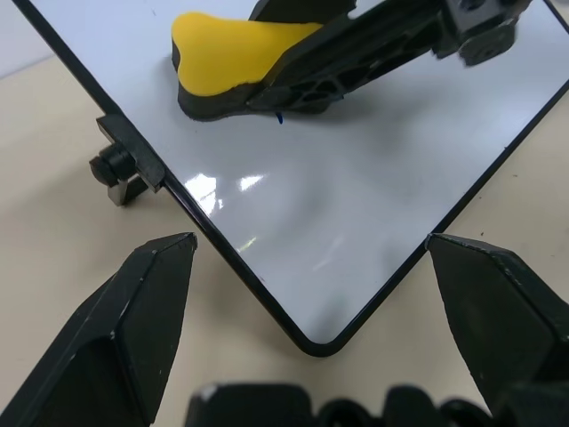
depth of the small black knob at column 116, row 164: 0.127 meters
pixel column 372, row 361 depth value: 0.145 meters
depth reading for pixel column 389, row 138: 0.175 meters
estimated depth of pixel column 464, row 213: 0.182 meters
